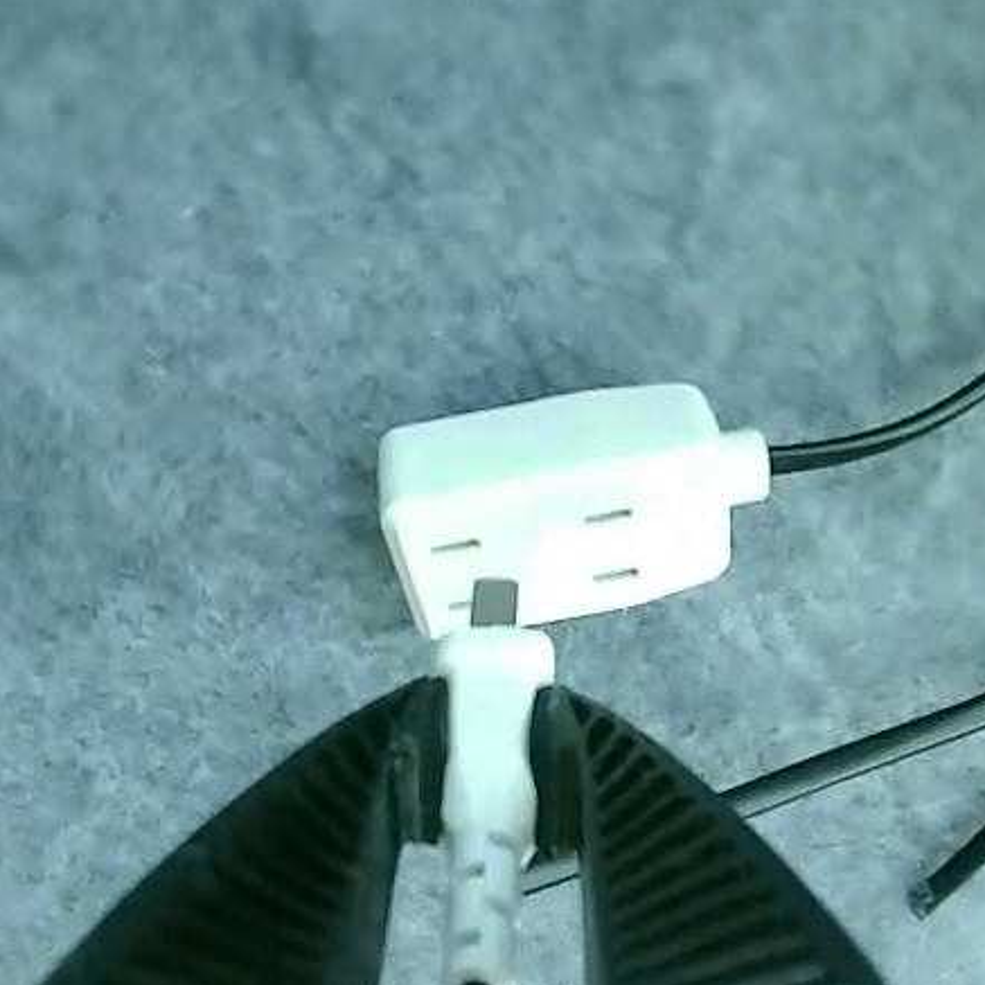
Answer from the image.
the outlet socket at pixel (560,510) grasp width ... 3.3 cm
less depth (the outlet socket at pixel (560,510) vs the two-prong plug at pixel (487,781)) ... the two-prong plug
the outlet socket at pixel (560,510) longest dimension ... 5.6 cm
